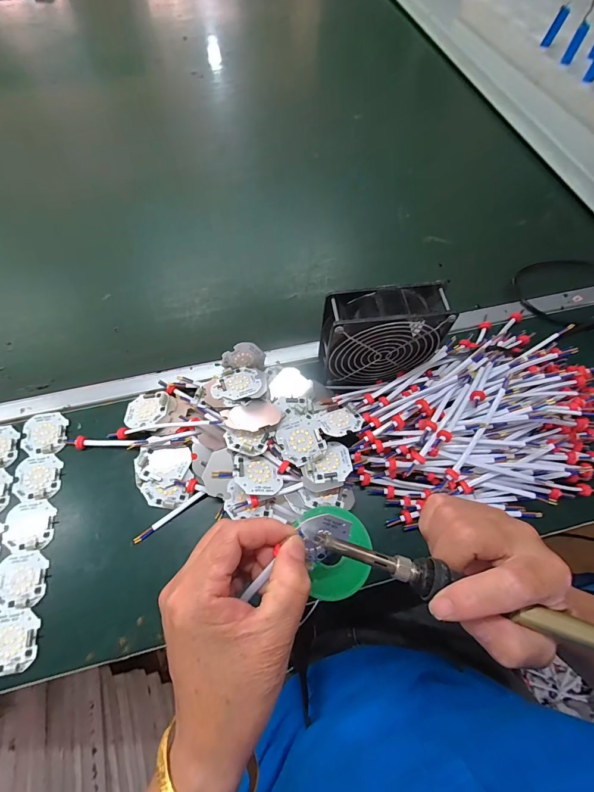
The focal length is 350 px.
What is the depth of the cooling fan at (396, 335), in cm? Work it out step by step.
Edges: (322, 319), (456, 319)
Physical size: about 14.0 cm
Size in pixels = 456 - 322 = 134 px
Depth = focal length * physical size / size in pixels = 350 * 14.0 / 134 = 36.6 cm
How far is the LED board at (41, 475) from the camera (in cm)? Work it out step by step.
Edges: (14, 478), (60, 478)
Physical size: about 4.8 cm
Size in pixels = 60 - 14 = 46 px
Depth = focal length * physical size / size in pixels = 350 * 4.8 / 46 = 36.5 cm
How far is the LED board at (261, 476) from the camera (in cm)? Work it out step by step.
Edges: (233, 477), (282, 477)
Physical size: about 4.7 cm
Size in pixels = 282 - 233 = 49 px
Depth = focal length * physical size / size in pixels = 350 * 4.7 / 49 = 33.6 cm
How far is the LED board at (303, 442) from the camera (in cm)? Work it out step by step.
Edges: (286, 418), (308, 463)
Physical size: about 5.1 cm
Size in pixels = sqrt((308 - 286)^2 + (463 - 418)^2) = 50 px
Depth = focal length * physical size / size in pixels = 350 * 5.1 / 50 = 35.7 cm
